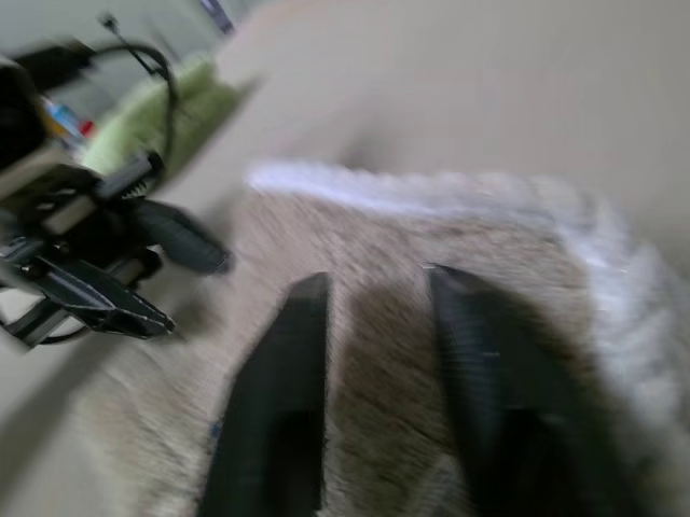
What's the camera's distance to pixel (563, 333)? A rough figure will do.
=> approx. 8 cm
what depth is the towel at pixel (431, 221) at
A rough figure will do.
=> approx. 10 cm
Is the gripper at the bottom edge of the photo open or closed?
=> The gripper at the bottom edge is open, with a gap between its two fingers.
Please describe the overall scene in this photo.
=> A soft, greyish-beige piece of fabric with a pale border lies on a light, plain surface, with two dark gripper fingers above it in the foreground. Another black robotic gripper with a cable reaches in from the left. Behind it are a light green, soft-looking item and some blurred, colourful objects.
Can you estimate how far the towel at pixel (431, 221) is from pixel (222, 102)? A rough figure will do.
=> approx. 38 cm
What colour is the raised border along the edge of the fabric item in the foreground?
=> The raised border is white.
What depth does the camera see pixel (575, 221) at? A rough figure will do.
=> approx. 9 cm
